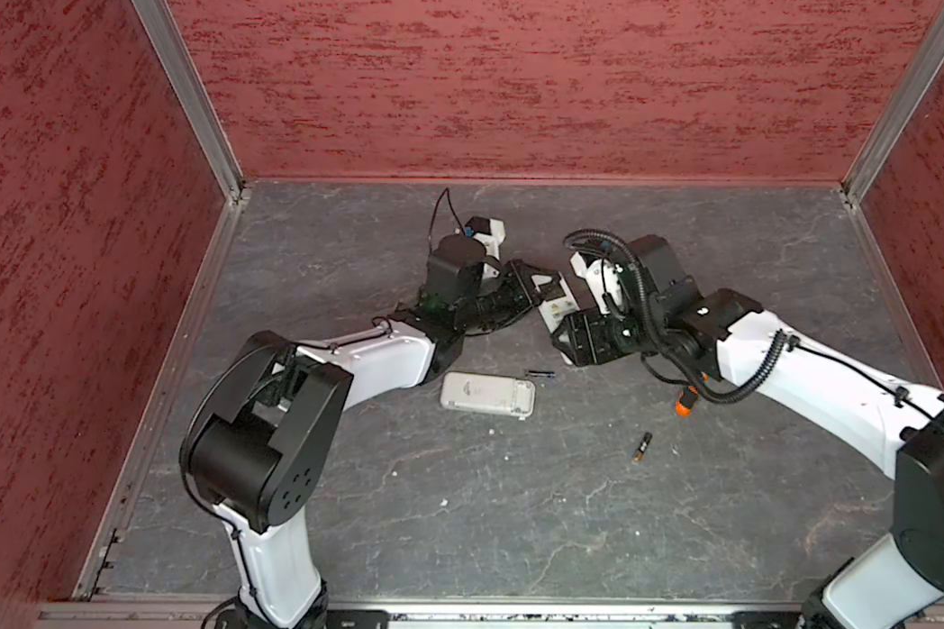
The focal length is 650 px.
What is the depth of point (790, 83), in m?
1.11
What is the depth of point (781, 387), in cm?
56.7
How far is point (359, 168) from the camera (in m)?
1.25
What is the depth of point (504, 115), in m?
1.15
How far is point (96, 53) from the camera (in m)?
0.88
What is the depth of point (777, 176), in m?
1.28
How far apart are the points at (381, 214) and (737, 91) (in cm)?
66.2
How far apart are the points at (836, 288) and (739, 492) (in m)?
0.41
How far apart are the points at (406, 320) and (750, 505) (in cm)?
52.6
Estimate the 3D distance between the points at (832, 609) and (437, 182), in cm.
91.7
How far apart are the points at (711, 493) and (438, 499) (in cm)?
36.5
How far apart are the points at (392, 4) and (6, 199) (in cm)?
55.5
